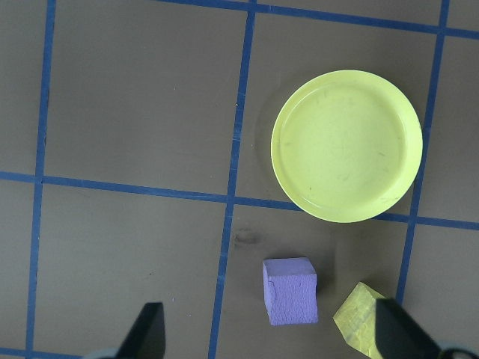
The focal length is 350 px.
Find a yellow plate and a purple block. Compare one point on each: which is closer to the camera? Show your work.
Yellow plate: at (346, 140), depth: about 43.7 cm
Purple block: at (288, 278), depth: about 39.0 cm
Depths: 39.0 < 43.7
Closer to the camera: purple block
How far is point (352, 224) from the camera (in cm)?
45.1
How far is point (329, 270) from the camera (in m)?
0.456
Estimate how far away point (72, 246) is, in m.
0.449
